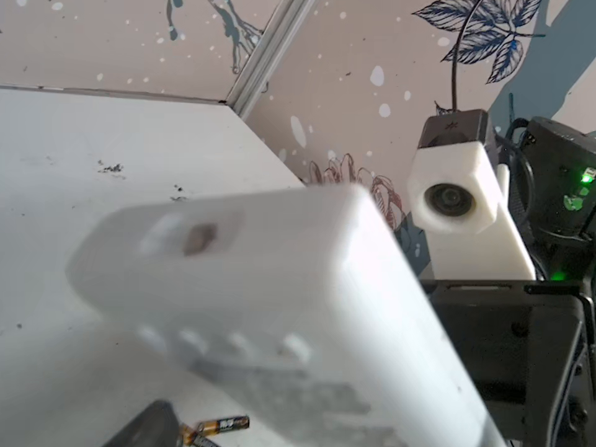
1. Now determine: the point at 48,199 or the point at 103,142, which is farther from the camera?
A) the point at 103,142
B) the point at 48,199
A)
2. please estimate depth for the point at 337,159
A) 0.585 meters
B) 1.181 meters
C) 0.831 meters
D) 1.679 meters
C)
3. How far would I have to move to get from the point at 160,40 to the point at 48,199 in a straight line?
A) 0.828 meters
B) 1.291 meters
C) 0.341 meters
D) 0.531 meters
C)
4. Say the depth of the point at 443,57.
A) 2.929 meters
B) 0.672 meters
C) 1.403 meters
B)
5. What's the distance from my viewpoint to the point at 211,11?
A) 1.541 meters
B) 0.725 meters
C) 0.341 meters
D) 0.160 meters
B)
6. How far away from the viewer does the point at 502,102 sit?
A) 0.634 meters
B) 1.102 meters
A)
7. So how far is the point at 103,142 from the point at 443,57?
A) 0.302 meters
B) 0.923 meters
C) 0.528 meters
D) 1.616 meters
C)
